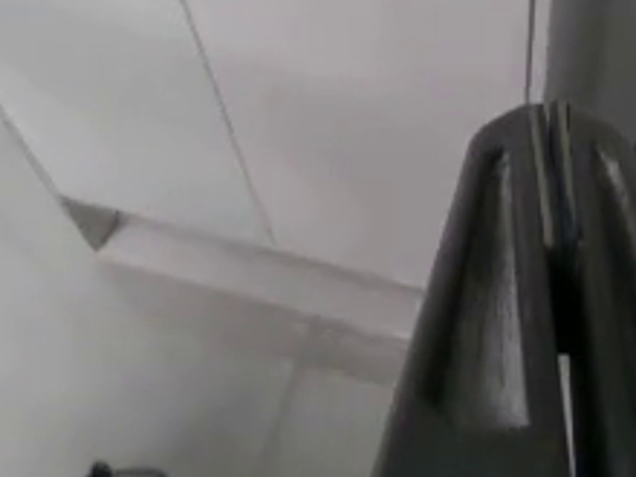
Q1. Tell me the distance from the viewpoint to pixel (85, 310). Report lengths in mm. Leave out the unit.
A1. 1135

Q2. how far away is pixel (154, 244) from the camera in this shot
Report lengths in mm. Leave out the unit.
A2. 1146

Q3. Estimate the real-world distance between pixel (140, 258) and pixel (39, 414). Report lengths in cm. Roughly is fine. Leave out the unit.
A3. 20

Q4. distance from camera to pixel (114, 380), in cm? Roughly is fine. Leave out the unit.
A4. 110

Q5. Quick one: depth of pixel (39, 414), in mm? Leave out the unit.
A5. 1102

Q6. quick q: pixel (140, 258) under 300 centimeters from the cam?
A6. Yes.

